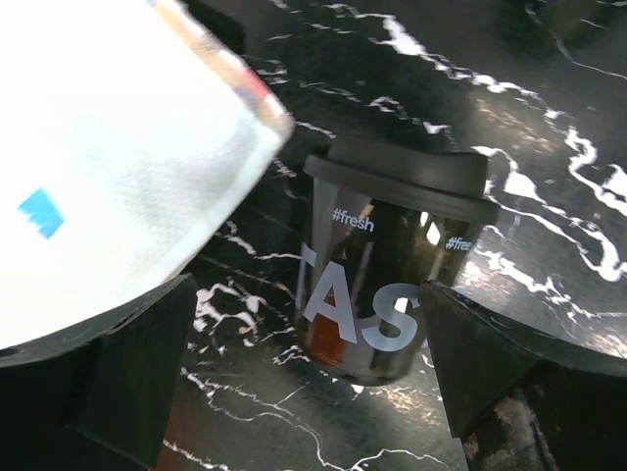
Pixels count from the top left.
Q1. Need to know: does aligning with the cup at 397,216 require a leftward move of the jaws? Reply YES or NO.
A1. NO

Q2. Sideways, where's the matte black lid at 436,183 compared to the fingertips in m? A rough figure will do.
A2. 0.05 m to the right

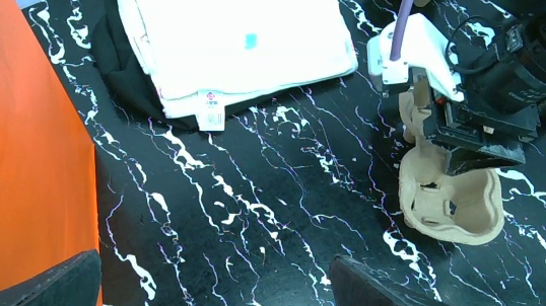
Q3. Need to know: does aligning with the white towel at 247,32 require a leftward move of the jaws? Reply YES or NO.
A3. NO

